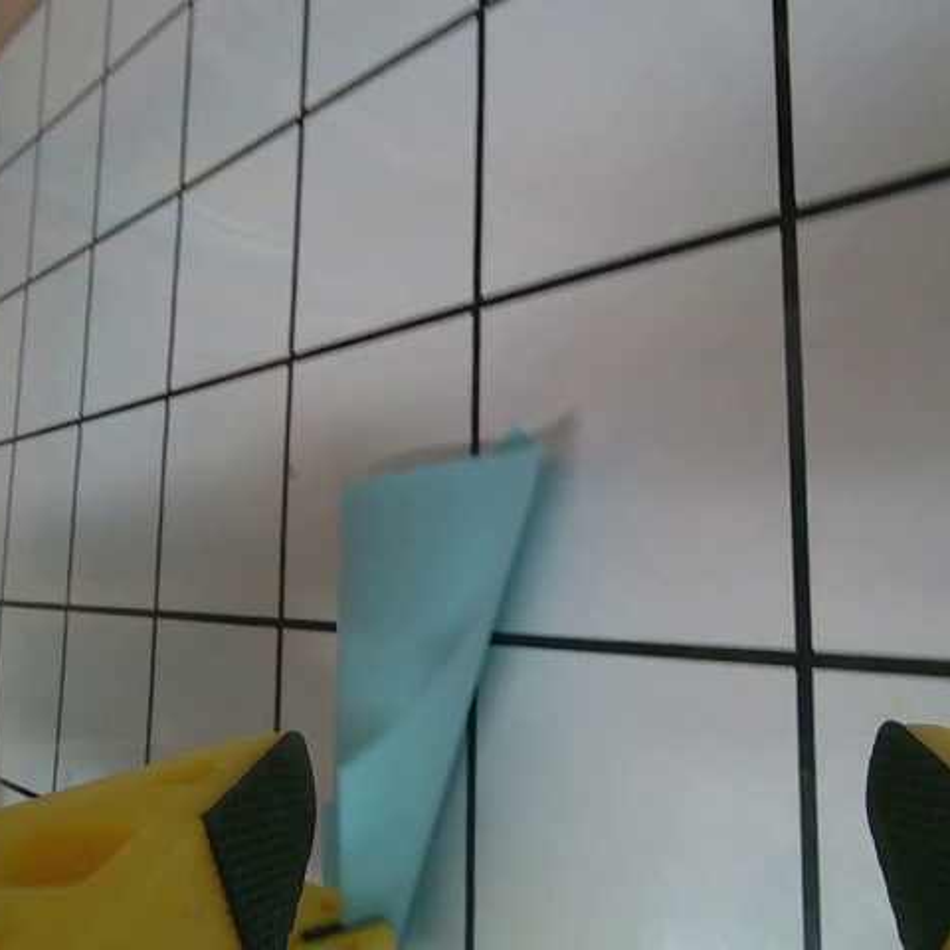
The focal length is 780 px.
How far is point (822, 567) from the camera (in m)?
0.168
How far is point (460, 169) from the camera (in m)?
0.250
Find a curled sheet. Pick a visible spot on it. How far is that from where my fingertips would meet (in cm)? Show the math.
Where the fingertips would meet: pixel (590, 771), depth ~ 9.3 cm
Curled sheet: pixel (430, 535), depth ~ 23.7 cm
Ahead = object depth - fingertip depth = 23.7 - 9.3 = 14.4 cm
Right of the fingertips ~ -4.5 cm
Down from the fingertips ~ -1.9 cm
Straight-line distance = sqrt(ahead**2 + right**2 + down**2) = sqrt(14.4**2 + (-4.5)**2 + (-1.9)**2) = 15.2 cm
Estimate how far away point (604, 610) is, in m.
0.201
